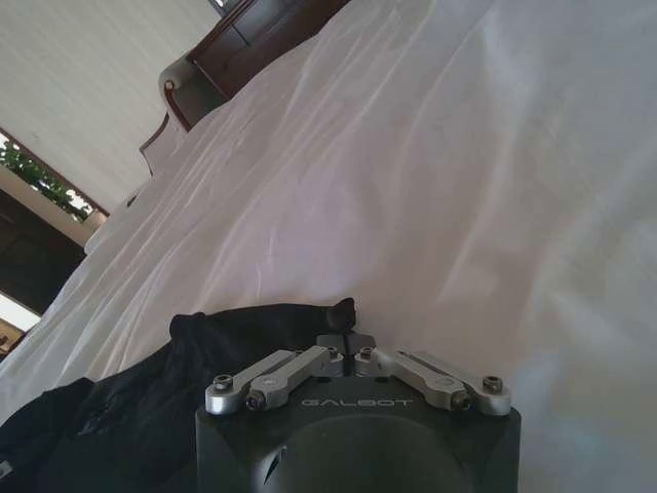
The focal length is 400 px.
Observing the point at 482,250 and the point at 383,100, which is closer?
the point at 482,250

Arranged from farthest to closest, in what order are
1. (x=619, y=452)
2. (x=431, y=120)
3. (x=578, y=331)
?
(x=431, y=120), (x=578, y=331), (x=619, y=452)

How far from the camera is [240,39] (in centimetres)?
255.5

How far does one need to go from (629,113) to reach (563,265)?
0.085 meters

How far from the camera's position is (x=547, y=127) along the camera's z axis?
0.703 ft

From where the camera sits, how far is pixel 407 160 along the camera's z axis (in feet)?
0.948

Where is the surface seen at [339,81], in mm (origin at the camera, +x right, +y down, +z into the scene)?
(20, -228, 543)

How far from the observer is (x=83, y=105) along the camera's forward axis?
3.429 m

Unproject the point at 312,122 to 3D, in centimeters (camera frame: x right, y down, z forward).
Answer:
(-1.4, -15.6, 49.3)

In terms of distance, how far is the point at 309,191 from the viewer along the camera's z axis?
34.5 cm

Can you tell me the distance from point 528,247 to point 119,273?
62.1cm

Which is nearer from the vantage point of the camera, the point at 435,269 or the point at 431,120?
the point at 435,269

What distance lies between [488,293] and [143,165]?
408.9 cm

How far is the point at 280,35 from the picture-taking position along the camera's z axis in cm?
251.6

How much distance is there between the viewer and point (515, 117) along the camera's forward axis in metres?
0.238

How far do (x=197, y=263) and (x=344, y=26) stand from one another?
2.088 ft

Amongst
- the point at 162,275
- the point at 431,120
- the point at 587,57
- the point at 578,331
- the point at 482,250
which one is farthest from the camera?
the point at 162,275

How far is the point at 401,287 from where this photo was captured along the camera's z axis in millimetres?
218

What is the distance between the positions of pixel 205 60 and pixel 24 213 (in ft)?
9.840

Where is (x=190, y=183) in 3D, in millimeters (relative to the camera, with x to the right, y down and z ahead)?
(-243, -121, 728)

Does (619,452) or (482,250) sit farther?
(482,250)

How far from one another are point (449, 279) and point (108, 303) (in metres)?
0.514

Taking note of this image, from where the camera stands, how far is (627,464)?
10.7 centimetres
